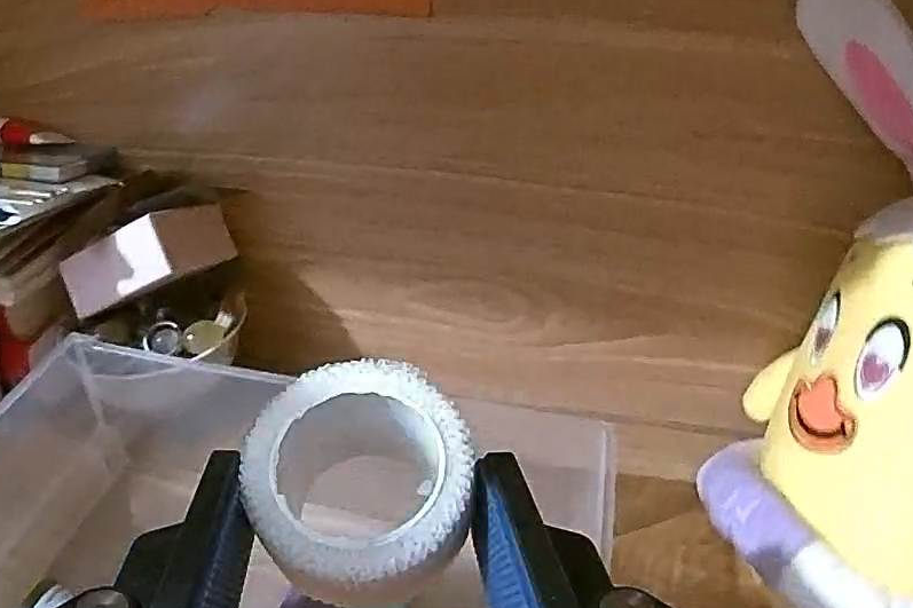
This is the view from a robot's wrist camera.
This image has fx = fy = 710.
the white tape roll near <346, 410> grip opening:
0.04m
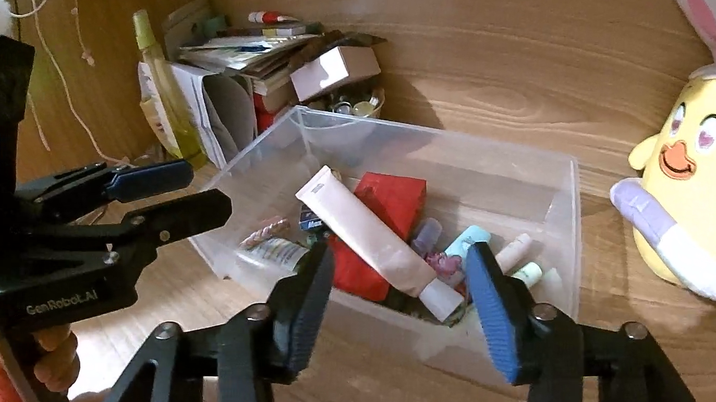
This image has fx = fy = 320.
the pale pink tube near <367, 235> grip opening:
0.03m
